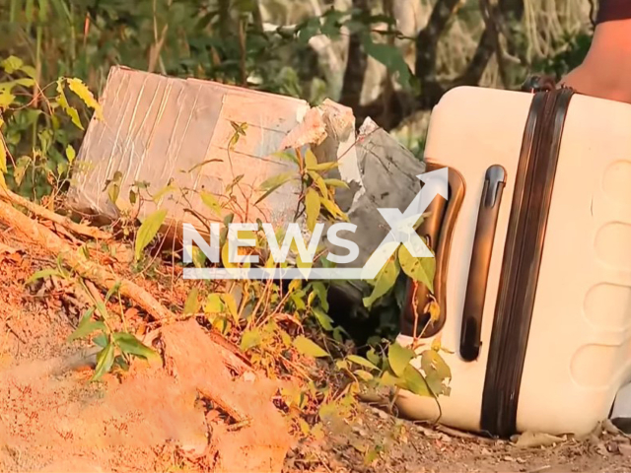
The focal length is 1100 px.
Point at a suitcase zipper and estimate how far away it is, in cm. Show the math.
Location: (522, 260)
Opposite edges: (495, 432), (551, 92)
Apparent size = √((551 − 495)² + (432 − 92)²) = 345 px
True size ≈ 42.3 cm
Depth = focal length × true size ÷ apparent size = 1100 × 42.3 ÷ 345 = 134.9 cm
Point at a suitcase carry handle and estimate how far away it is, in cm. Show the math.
Location: (480, 263)
Opposite edges: (466, 360), (496, 165)
Apparent size = √((496 − 466)² + (360 − 165)²) = 197 px
True size ≈ 24.4 cm
Depth = focal length × true size ÷ apparent size = 1100 × 24.4 ÷ 197 = 136.2 cm
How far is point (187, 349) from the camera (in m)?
1.296
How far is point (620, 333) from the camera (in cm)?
134.8
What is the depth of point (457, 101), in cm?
138.9
